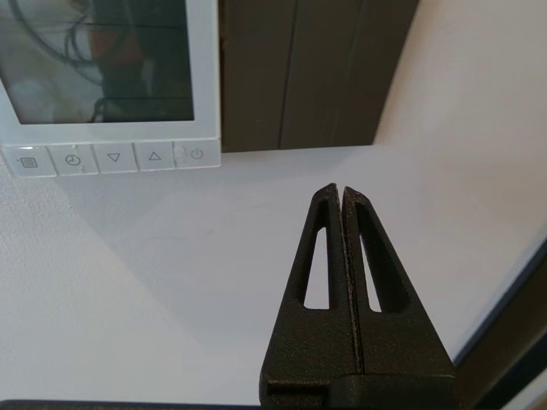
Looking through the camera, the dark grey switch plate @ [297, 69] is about sixteen centimetres away.
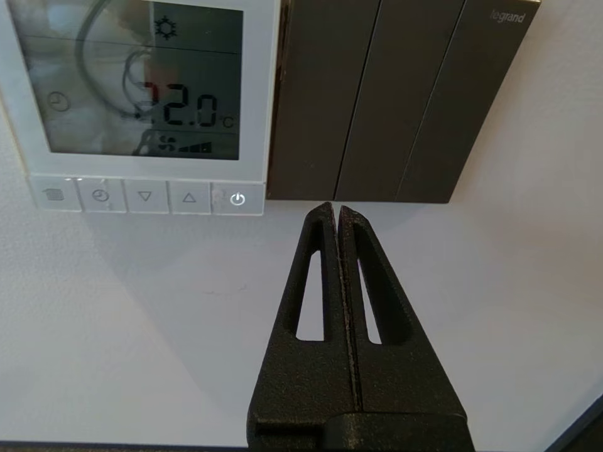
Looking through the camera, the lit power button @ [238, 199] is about sixteen centimetres away.
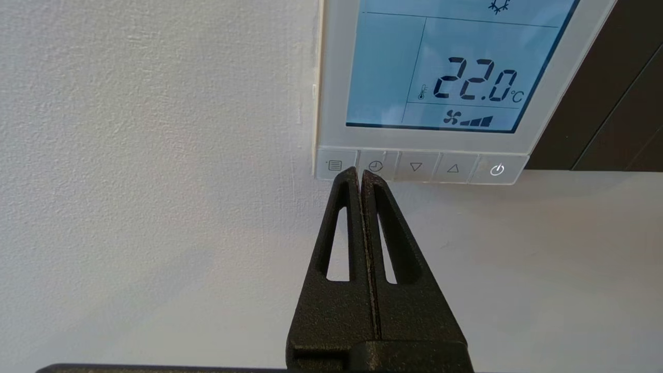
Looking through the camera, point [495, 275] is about twenty-one centimetres away.
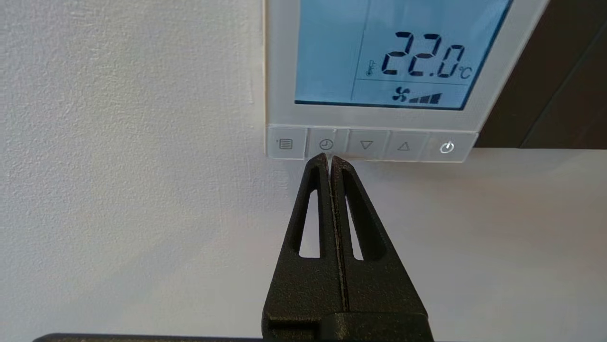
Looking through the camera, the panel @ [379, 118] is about twelve centimetres away.
